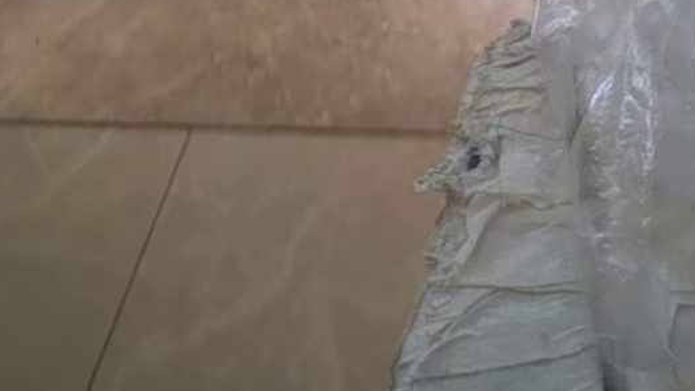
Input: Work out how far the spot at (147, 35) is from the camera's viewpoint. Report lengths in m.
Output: 1.154 metres
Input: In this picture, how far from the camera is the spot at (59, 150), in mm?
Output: 1063 millimetres
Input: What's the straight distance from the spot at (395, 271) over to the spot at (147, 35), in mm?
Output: 496 millimetres
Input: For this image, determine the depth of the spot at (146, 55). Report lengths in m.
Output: 1.133 metres
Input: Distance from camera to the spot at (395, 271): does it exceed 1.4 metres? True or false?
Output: false
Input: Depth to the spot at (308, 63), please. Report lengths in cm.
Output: 107.3 centimetres
